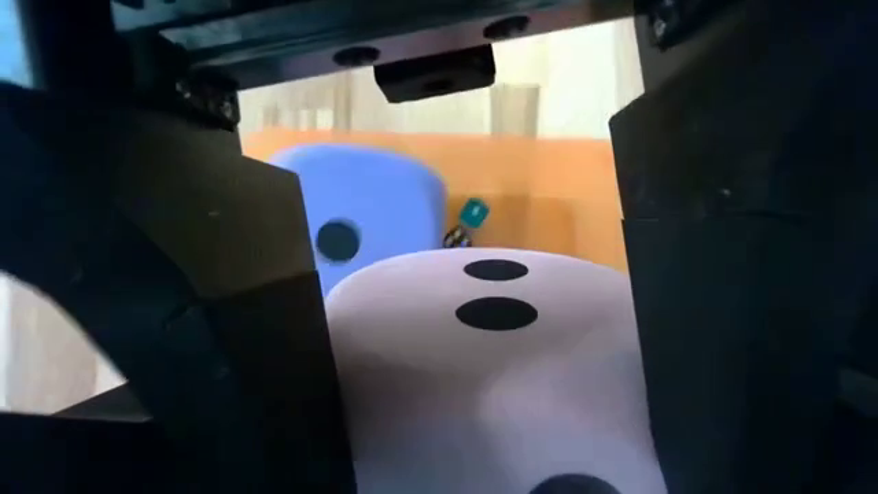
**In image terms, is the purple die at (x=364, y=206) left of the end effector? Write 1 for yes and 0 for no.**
1

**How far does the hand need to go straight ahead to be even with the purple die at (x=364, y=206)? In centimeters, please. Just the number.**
9.1

